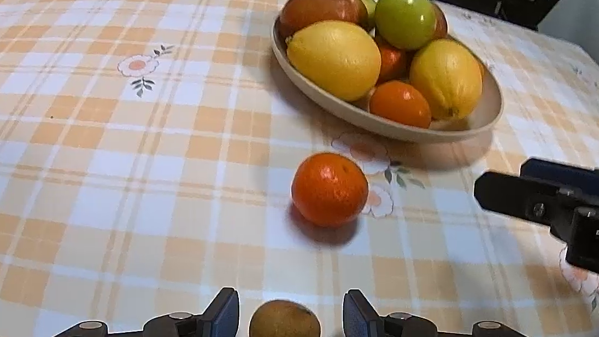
- object width the mandarin seen at <329, 187>: 4 cm
- the mandarin seen at <329, 187> distance from viewpoint: 20 cm
- distance from camera to the pale plate: 29 cm
